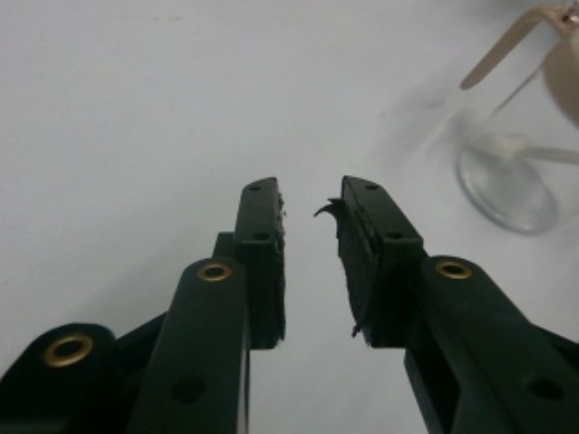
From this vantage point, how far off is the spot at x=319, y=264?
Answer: ~7.9 inches.
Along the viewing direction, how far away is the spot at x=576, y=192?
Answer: ~8.3 inches.
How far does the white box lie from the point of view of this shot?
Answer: Not in the image.
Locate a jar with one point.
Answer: x=565, y=136
